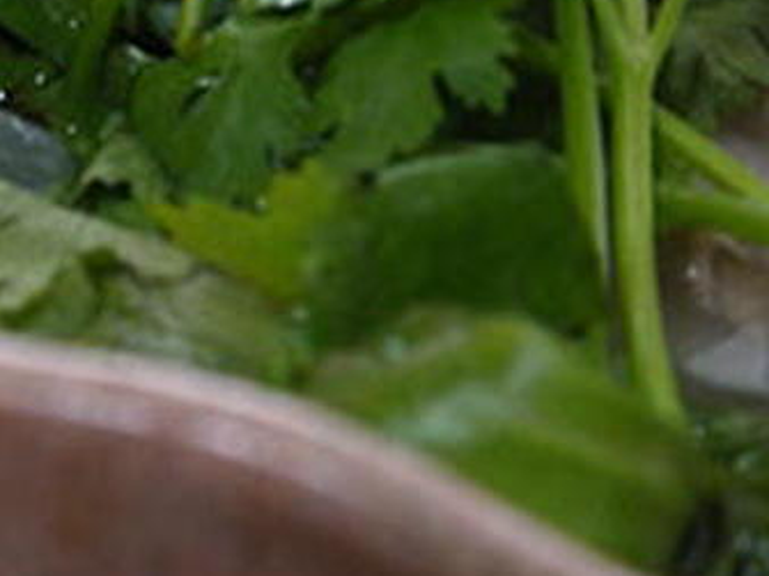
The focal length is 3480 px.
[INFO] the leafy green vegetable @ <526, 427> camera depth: 33 centimeters
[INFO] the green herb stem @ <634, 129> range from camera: 39 centimeters
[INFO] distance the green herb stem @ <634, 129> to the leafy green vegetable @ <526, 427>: 6 centimeters
